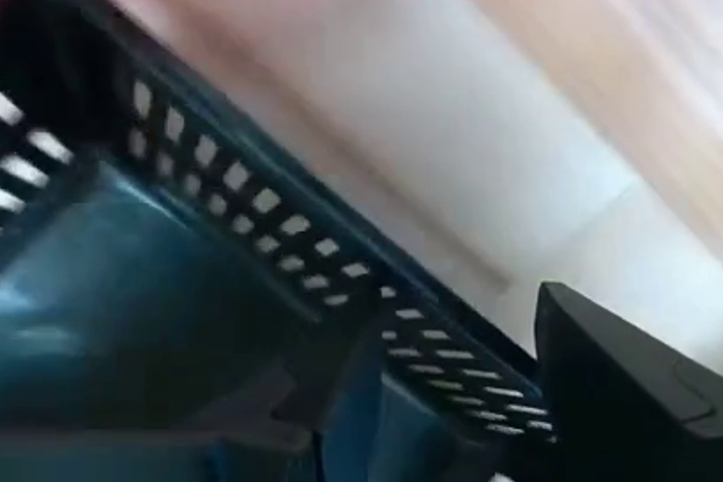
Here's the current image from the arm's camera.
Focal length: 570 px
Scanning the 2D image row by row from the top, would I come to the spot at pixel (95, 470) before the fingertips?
No.
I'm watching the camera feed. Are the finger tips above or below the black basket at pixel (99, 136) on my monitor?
Below.
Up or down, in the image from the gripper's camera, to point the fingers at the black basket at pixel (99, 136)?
Up.
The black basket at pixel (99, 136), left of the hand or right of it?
Left.
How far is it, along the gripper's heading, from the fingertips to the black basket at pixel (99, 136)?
3.9 cm.
